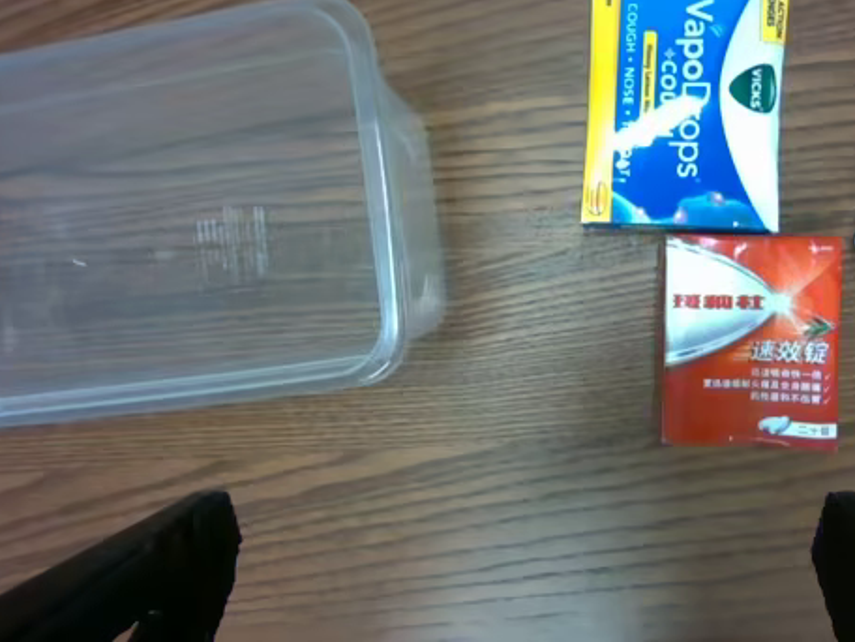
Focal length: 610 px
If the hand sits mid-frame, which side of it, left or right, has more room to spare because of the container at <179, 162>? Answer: right
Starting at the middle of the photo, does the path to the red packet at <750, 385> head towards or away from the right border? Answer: towards
